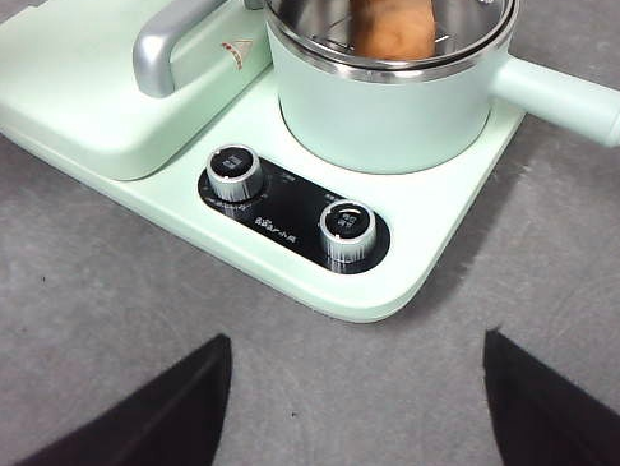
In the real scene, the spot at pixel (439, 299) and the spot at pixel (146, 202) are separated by 20 centimeters, point to point.
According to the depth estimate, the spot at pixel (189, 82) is 39 centimeters from the camera.
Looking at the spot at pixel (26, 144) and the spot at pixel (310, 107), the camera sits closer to the spot at pixel (310, 107).
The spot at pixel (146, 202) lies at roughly 38 centimeters from the camera.
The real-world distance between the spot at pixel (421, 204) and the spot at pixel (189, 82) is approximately 17 centimeters.
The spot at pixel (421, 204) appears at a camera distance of 36 centimeters.
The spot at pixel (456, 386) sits 35 centimeters from the camera.
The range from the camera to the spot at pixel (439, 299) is 38 centimeters.
